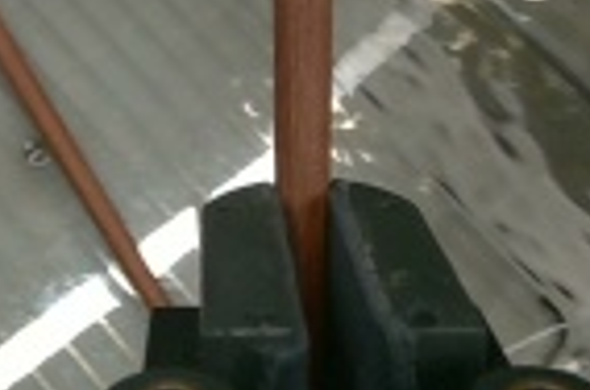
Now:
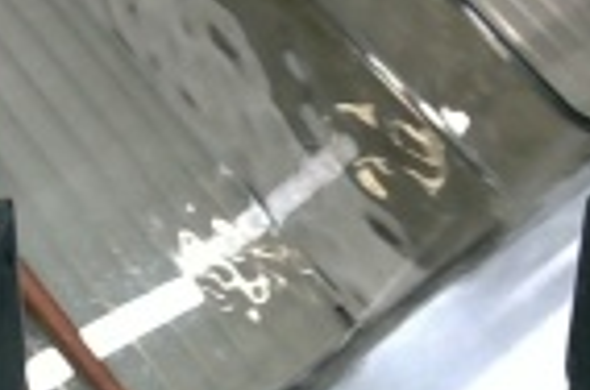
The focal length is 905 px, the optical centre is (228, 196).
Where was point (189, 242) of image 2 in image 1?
hidden
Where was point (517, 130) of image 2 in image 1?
out of view
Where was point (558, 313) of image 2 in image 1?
out of view
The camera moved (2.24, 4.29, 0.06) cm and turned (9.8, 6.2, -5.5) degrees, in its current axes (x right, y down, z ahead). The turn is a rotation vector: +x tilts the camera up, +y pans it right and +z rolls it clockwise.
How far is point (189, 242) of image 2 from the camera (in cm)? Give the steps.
Match in image 1: hidden, so can't triangulate
Depth by eye ≈ 23.1 cm
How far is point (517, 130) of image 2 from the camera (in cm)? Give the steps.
Match in image 1: out of view, so can't triangulate
Depth by eye ≈ 19.1 cm
